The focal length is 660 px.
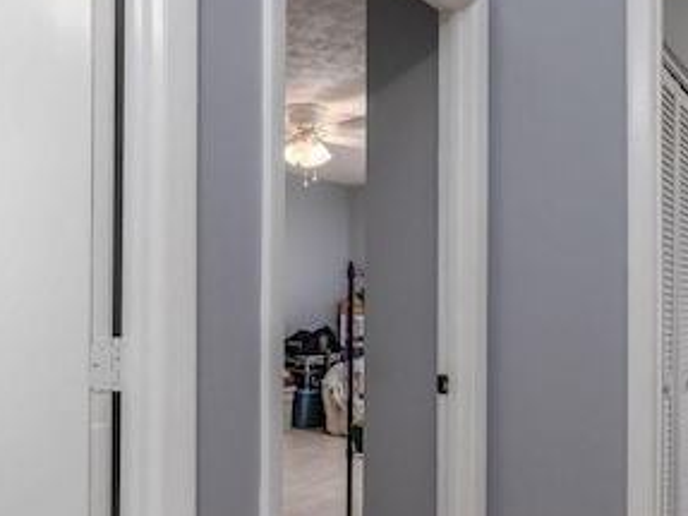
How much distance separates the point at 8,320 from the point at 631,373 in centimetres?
149

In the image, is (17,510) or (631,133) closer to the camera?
(17,510)

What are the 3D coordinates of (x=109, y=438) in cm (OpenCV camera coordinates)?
(-41, 32, 115)

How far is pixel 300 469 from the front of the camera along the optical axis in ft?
15.4

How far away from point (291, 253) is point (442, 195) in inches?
197

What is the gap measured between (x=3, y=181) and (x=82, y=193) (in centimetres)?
37

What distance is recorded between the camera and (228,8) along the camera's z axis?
125 centimetres

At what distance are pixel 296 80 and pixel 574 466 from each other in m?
3.07

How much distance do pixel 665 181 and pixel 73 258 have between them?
202cm

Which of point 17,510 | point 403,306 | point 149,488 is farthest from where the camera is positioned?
point 403,306

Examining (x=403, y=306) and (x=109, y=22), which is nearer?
(x=109, y=22)

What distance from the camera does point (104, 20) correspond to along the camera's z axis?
1.17 m

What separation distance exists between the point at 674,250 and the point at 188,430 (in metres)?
2.01

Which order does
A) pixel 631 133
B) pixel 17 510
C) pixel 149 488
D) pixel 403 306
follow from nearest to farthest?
1. pixel 149 488
2. pixel 17 510
3. pixel 631 133
4. pixel 403 306

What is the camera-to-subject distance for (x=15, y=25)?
4.62 ft

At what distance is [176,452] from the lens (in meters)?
1.11

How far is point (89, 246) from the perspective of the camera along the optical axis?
115 cm

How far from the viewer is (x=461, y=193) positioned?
194 cm

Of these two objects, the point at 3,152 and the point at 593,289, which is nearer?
the point at 3,152

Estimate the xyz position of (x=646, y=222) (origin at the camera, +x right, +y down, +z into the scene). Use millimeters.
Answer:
(779, -89, 1696)

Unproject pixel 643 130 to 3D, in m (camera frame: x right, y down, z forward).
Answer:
(0.78, -0.33, 1.71)

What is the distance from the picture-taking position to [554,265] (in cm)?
187

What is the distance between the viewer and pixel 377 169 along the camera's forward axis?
2.29m
